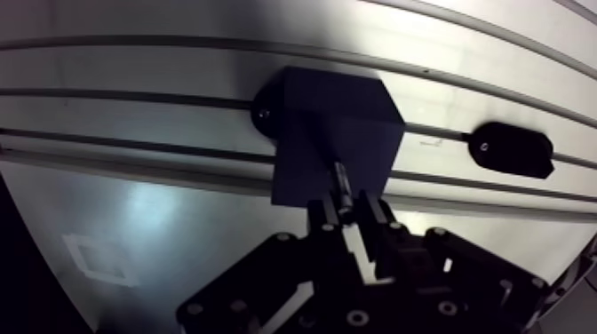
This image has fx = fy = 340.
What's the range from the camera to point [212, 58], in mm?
~241 millimeters

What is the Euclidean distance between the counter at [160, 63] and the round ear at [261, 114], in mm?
~90 millimeters

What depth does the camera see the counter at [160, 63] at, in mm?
~243 millimeters

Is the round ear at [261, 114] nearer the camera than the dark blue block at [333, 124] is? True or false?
false

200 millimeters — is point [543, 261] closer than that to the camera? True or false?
false

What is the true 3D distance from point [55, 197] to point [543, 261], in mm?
~638 millimeters

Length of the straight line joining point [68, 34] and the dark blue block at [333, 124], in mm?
~226 millimeters

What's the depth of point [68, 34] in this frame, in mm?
~223 millimeters

